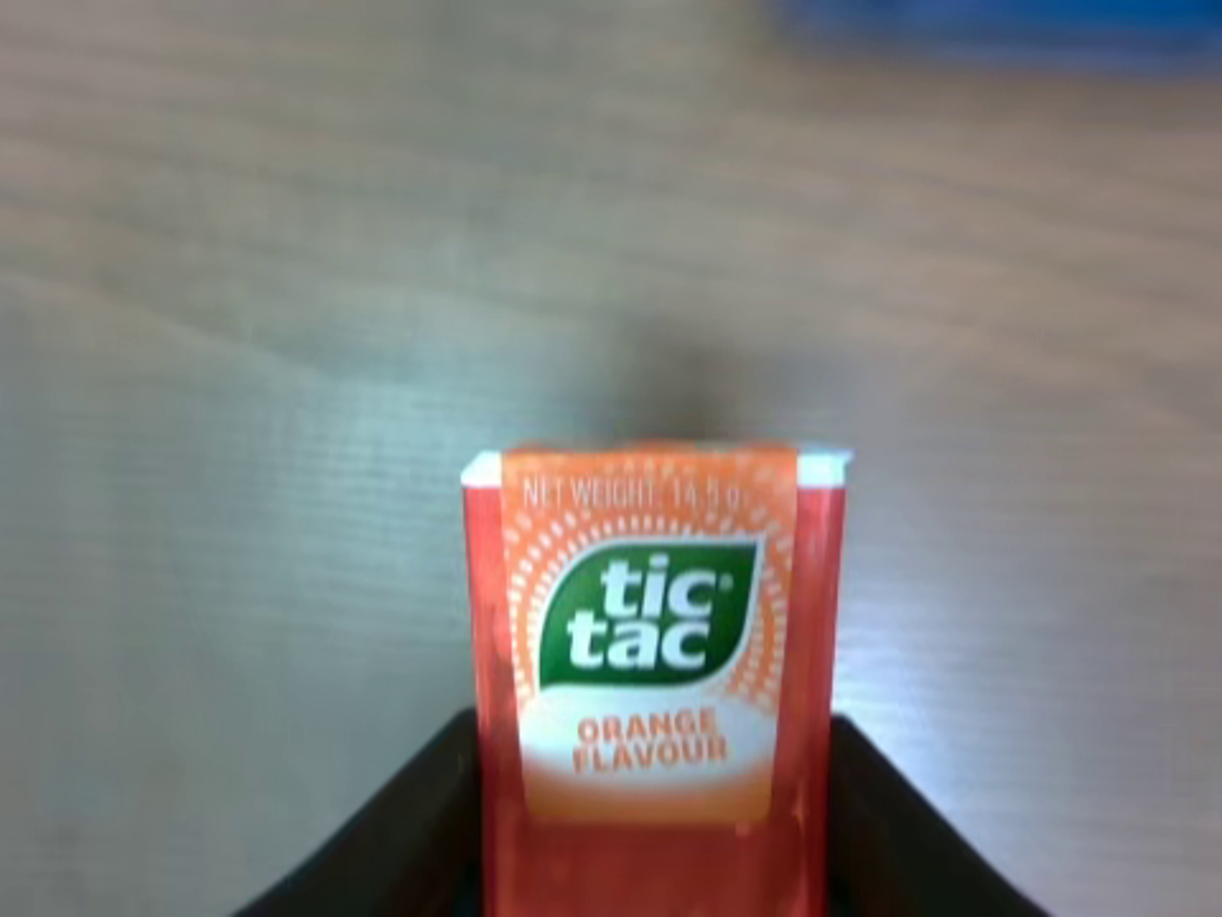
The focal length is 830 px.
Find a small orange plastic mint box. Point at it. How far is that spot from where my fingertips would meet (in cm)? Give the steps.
Where the fingertips would meet: pixel (638, 766), depth ≈ 9.6 cm
Small orange plastic mint box: pixel (650, 548), depth ≈ 7.9 cm
Ahead = object depth - fingertip depth = 7.9 - 9.6 = -1.7 cm
Right of the fingertips ≈ 0.1 cm
Down from the fingertips ≈ -2.7 cm
Total distance = √(ahead² + right² + down²) = √((-1.7)² + 0.1² + (-2.7)²) = 3.2 cm
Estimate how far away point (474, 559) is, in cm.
8.1
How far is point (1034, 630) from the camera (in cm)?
16.2
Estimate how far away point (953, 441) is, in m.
0.162
